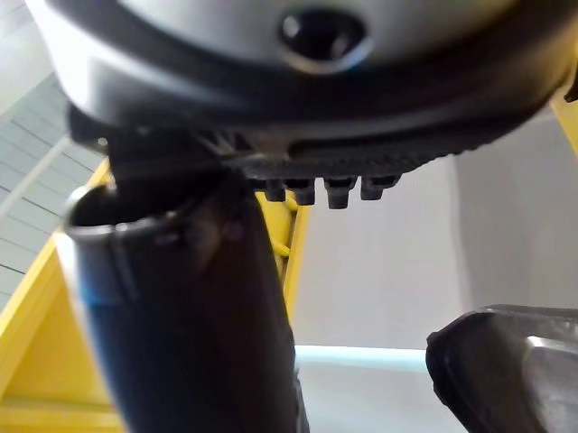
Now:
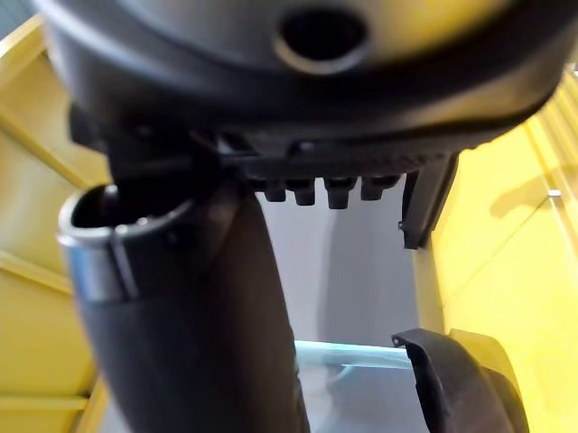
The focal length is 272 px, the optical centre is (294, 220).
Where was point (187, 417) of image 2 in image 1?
on the gripper
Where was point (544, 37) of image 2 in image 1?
on the gripper
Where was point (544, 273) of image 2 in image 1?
out of view
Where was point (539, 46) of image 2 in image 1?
on the gripper
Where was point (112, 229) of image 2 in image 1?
on the gripper
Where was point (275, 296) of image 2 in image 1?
on the gripper
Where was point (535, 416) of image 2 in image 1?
out of view
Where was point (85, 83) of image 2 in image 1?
moved
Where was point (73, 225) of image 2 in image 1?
on the gripper
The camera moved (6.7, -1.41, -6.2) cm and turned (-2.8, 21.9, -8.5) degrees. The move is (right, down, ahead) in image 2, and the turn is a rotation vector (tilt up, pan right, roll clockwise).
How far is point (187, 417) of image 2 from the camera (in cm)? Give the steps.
Same point in image 1: it moves with the camera, so can't triangulate
Estimated depth: about 5.7 cm
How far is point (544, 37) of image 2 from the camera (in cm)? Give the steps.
Same point in image 1: it moves with the camera, so can't triangulate
Estimated depth: about 4.8 cm
